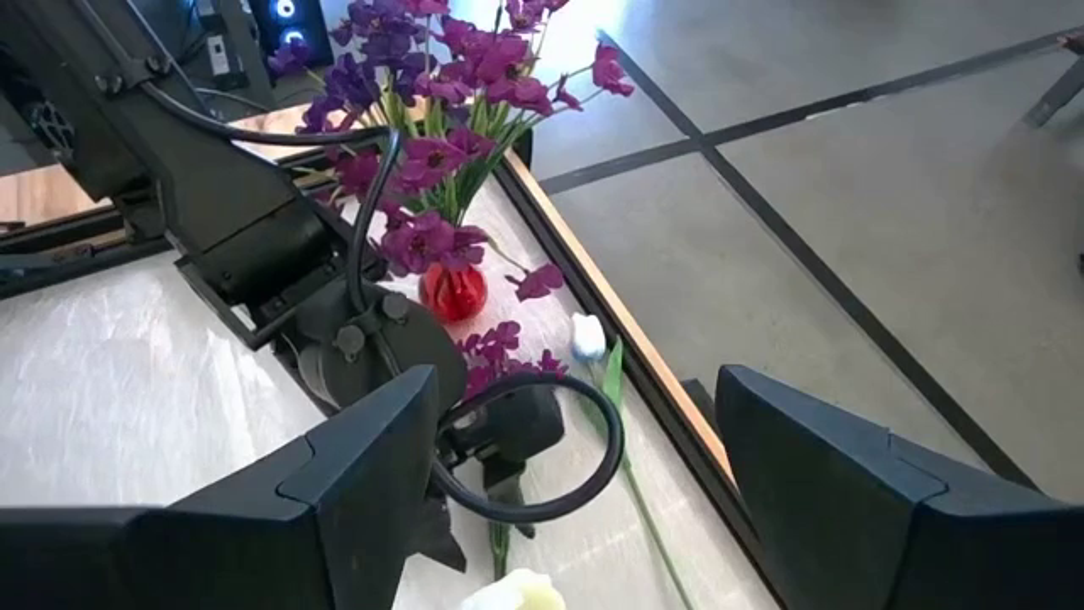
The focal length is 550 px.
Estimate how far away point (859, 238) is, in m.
1.88
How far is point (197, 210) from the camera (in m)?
0.27
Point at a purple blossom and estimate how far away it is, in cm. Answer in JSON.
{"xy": [607, 73], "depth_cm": 40.1}
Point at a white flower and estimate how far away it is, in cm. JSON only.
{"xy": [588, 338], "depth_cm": 52.5}
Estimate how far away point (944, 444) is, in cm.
146.7
